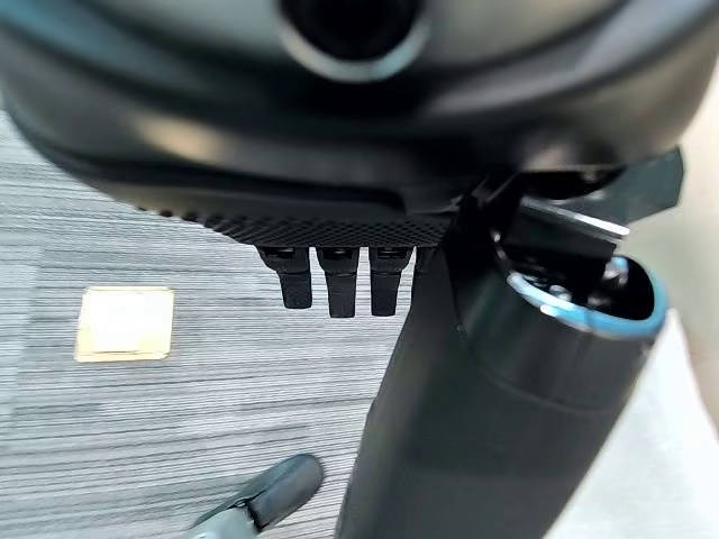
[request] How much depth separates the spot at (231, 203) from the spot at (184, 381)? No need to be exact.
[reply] Just about 486 millimeters.
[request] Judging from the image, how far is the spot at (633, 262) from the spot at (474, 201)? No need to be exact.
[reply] Around 33 millimeters.
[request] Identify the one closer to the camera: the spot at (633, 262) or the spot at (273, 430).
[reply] Should be the spot at (633, 262).
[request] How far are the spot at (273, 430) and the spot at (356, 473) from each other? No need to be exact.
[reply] Just about 526 millimeters.
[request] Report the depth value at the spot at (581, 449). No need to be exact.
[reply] Maybe 69 millimeters.
